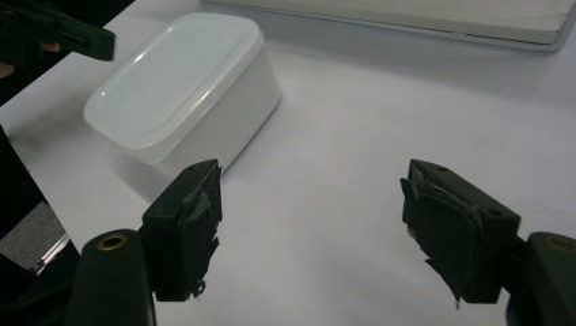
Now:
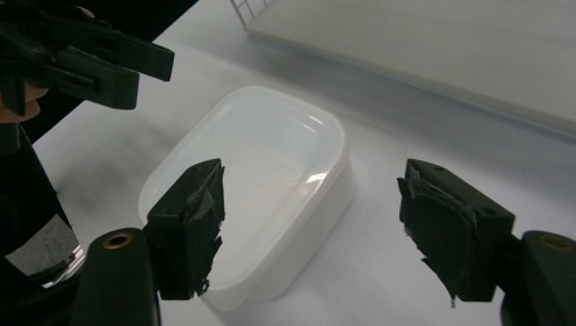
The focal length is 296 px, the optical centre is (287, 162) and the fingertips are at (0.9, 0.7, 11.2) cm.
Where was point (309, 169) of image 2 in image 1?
[226, 57]
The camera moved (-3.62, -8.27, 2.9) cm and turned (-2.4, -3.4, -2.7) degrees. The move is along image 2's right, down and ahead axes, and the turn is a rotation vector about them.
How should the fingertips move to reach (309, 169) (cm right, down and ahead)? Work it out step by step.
Same point in image 1: (226, 57)
Lens distortion: small
With the camera's turn undone = (226, 57) rotated by (2.4, 3.4, 2.7) degrees = (249, 42)
Shift in y = 42 − 169 = -127 px
Pixels from centre = 42 − 162 = -120 px
Depth = (focal length × move down − pixels from centre × move ahead) ÷ shift = (296 × (-8.27) − (-120) × 2.9) ÷ (-127) = (-2447.92 − (-348)) ÷ (-127) = -2099.92 ÷ (-127) = 16.5 cm
Right of the camera = (x − centre x) × depth ÷ focal length = (309 − 287) × 16.5 ÷ 296 = 1.2 cm
Down from the camera = (y − centre y) × depth ÷ focal length = (169 − 162) × 16.5 ÷ 296 = 0.4 cm
From the fingertips = (right, down, depth) − fingertips = (1.2, 0.4, 16.5) − (0.9, 0.7, 11.2) = (0.3, -0.3, 5.3) cm
Between the fingers? no
